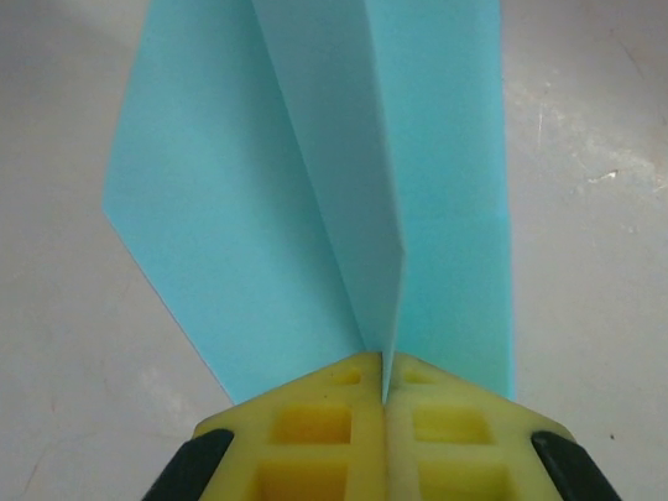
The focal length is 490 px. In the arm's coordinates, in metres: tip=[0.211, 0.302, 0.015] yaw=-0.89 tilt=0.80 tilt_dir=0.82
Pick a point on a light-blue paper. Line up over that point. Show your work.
Light-blue paper: pixel (306, 197)
Spot straight below the gripper: (386, 377)
Gap right in the picture ≈ -0.018 m
Gap up in the picture ≈ 0.039 m
Picture right, in the arm's axes = (cos(yaw), sin(yaw)) = (cos(-0.89), sin(-0.89)) = (0.629, -0.777)
Picture up, in the arm's axes = (-sin(yaw), cos(yaw)) = (0.777, 0.629)
Move = gap right * picture right + gap up * picture up = -0.018 * (0.629, -0.777) + 0.039 * (0.777, 0.629) = (0.019, 0.039) m
Target = tip + move = (0.211, 0.302) + (0.019, 0.039) = (0.230, 0.341) m
Distance to move = sqrt(0.019^2 + 0.039^2) = 0.043 m
Lined up to begin with (within 0.02 m)? 0.043 >= 0.02, so no
